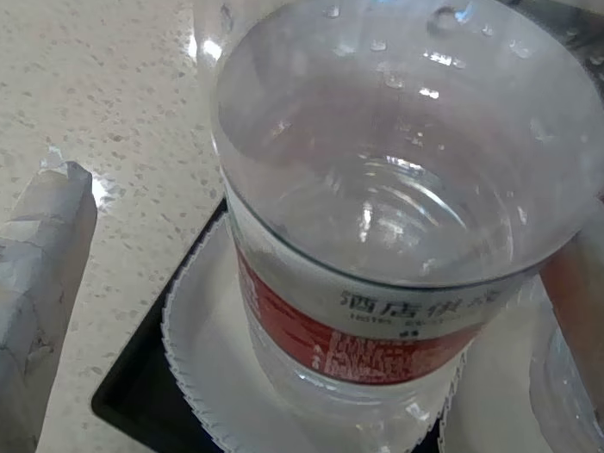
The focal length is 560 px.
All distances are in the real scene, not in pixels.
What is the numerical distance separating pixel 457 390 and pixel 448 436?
1.3cm

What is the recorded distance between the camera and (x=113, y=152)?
20.2 centimetres

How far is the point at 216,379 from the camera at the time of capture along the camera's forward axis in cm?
15.6

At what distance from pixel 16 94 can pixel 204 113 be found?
0.253 ft

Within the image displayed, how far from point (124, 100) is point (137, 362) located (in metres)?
0.105

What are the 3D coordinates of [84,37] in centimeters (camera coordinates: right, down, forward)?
(-9.3, -8.0, 22.7)

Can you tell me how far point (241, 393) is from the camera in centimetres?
15.5

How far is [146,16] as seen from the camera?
233 mm

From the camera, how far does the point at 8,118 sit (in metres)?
0.208

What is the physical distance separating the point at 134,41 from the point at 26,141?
0.203ft

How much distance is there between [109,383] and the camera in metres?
0.158

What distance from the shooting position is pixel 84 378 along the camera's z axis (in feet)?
0.543

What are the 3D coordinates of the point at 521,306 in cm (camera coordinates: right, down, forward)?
(6.3, 2.3, 16.6)

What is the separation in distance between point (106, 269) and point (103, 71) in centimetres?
8.8

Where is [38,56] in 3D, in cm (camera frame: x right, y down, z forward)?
(-11.0, -7.1, 22.2)

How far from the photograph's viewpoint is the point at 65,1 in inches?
9.32

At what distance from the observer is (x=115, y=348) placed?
17.0cm
